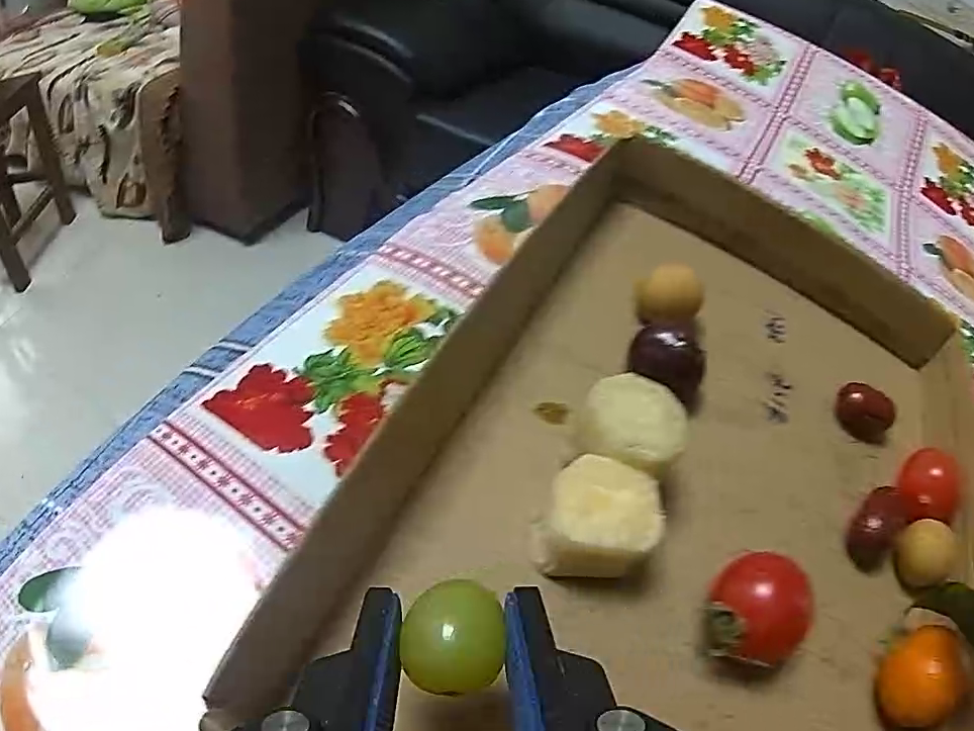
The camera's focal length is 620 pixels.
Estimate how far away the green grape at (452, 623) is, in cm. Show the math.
True span ≈ 2.3 cm
Edges: (452, 579), (452, 695)
Apparent span = 695 - 579 = 116 px
Depth = focal length · true span / apparent span = 620 · 2.3 / 116 = 12.3 cm
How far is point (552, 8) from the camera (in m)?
1.214
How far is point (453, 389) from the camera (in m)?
0.190
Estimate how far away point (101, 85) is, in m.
1.192
